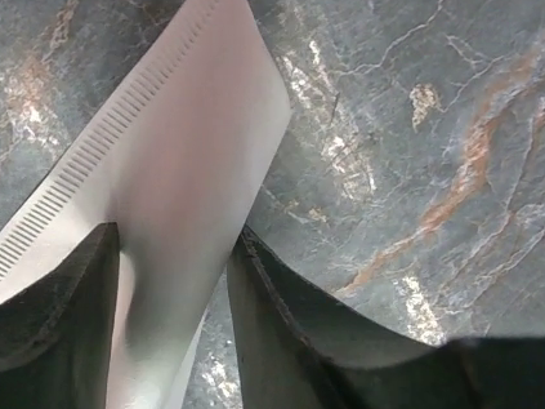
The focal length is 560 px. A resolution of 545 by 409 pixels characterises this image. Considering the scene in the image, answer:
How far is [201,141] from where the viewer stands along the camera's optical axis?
0.128 metres

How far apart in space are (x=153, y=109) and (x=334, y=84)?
0.044m

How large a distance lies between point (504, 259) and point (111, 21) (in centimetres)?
12.5

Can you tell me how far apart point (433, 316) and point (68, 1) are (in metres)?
0.135

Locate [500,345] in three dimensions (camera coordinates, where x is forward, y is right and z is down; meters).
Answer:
(0.037, 0.014, 0.009)

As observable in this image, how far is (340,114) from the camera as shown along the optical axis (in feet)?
0.459

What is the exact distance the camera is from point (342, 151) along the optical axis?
0.476 feet

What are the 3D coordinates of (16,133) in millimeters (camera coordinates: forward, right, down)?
(130, -64, -18)

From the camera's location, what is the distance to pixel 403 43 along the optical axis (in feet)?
0.438

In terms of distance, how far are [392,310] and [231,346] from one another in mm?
49

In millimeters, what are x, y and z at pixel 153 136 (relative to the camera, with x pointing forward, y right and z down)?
(128, -28, -16)

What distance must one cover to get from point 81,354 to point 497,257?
124mm

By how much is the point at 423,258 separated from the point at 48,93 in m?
0.111

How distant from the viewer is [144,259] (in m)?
0.138

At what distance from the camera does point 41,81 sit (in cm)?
12.5

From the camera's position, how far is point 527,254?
169 mm

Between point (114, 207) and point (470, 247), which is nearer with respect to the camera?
point (114, 207)

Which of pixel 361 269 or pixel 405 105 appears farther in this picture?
pixel 361 269

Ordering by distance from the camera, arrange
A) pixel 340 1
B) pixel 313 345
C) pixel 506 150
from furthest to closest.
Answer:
pixel 506 150 → pixel 340 1 → pixel 313 345

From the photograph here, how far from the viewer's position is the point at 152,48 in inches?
4.88

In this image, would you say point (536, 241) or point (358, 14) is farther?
point (536, 241)

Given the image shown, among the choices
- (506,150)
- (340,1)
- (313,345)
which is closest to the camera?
(313,345)

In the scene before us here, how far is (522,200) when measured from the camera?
0.524ft
